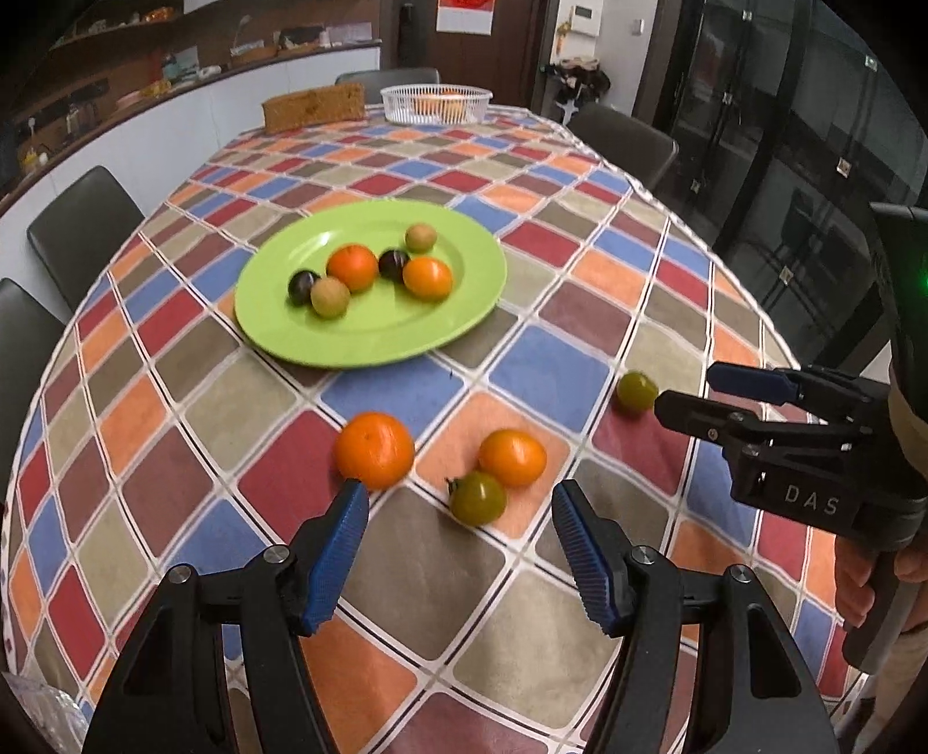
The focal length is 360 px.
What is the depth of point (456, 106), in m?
0.577
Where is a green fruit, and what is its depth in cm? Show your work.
Position in the image: (478, 498)
Opposite edges: (450, 504), (505, 493)
Apparent size = √((505 − 450)² + (504 − 493)²) = 56 px
Real size ≈ 2.7 cm
Depth = focal length × real size ÷ apparent size = 360 × 2.7 ÷ 56 = 17.4 cm
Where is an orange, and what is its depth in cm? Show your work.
Position in the image: (375, 449)
Opposite edges: (339, 433), (411, 468)
Apparent size = √((411 − 339)² + (468 − 433)²) = 80 px
Real size ≈ 3.8 cm
Depth = focal length × real size ÷ apparent size = 360 × 3.8 ÷ 80 = 17.1 cm
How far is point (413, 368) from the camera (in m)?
0.228
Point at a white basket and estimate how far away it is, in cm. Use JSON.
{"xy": [410, 103], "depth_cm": 57.3}
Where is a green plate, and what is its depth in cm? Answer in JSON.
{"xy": [384, 325], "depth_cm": 23.9}
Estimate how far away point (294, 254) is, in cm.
27.8
